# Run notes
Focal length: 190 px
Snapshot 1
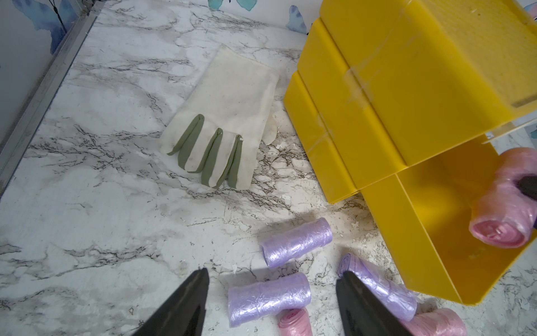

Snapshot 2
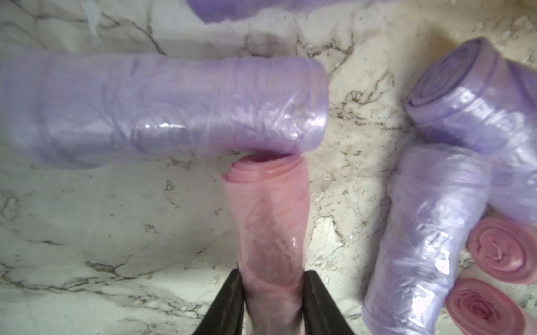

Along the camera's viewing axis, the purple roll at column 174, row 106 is 6 cm out.
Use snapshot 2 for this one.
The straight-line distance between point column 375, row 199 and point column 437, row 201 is 3 cm.
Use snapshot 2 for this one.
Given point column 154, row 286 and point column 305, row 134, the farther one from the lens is point column 154, row 286.
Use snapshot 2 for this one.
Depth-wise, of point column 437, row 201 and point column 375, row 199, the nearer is point column 437, row 201.
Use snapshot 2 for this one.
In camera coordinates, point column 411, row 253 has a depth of 9 cm.
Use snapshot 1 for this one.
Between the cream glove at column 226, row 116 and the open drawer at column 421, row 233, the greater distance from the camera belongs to the cream glove.
